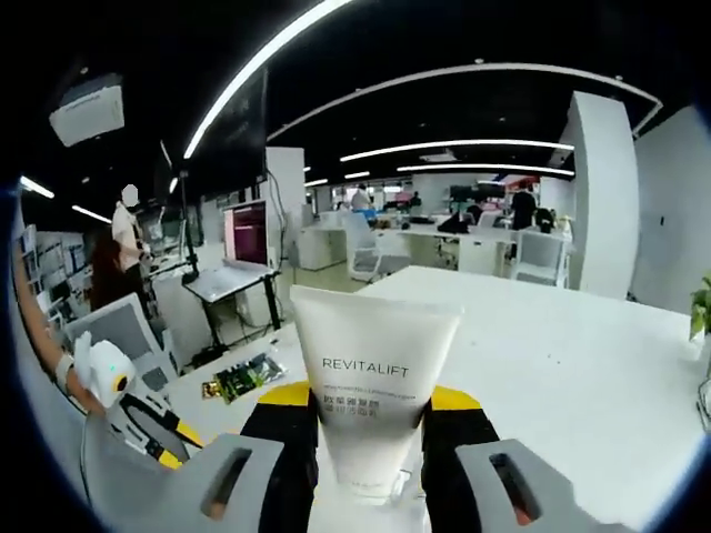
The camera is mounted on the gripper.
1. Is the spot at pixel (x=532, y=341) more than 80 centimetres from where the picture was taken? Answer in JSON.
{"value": false}
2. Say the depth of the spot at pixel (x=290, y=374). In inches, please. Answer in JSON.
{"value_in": 17.3}
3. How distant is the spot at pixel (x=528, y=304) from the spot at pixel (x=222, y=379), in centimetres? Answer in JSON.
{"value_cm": 92.1}
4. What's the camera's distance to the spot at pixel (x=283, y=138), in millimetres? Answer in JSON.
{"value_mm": 3876}
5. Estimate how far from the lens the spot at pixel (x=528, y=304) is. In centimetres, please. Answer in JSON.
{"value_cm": 68.0}
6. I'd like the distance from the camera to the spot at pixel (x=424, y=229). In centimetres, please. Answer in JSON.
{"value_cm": 271.7}
